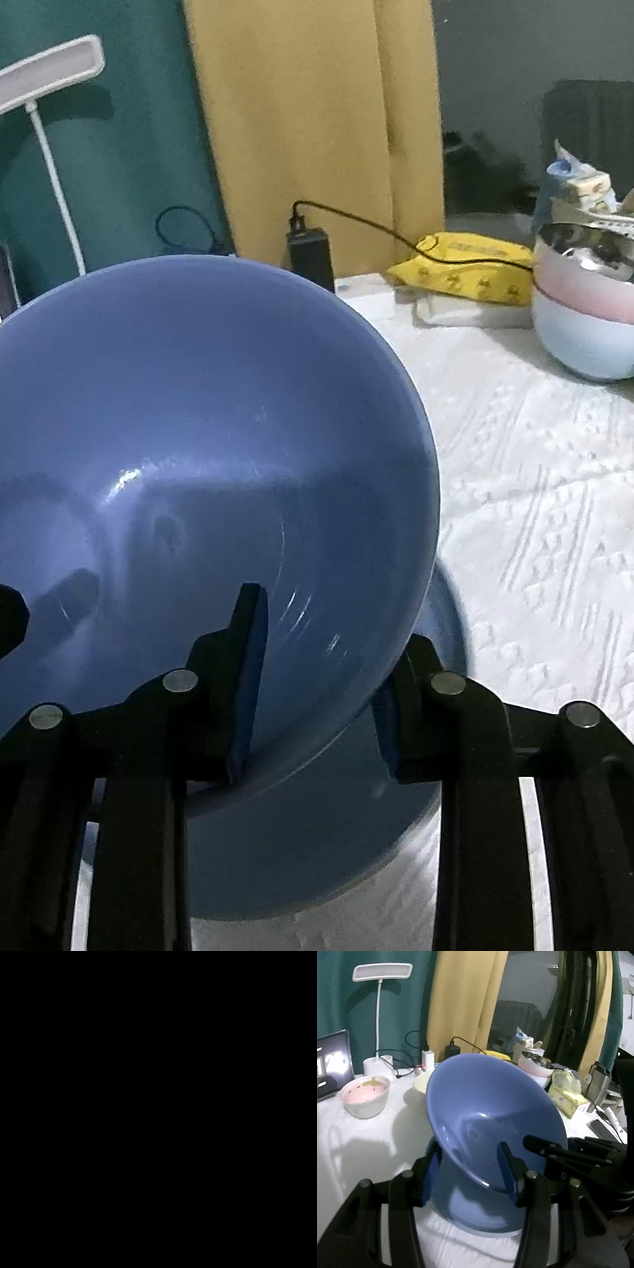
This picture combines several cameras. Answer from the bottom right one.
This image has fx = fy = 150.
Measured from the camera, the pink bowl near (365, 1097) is 28.7 centimetres away.
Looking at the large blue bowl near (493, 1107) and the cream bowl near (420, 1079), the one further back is the cream bowl.
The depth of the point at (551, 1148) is 12.2 centimetres.
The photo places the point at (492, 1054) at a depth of 51.0 centimetres.
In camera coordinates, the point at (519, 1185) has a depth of 7.2 centimetres.
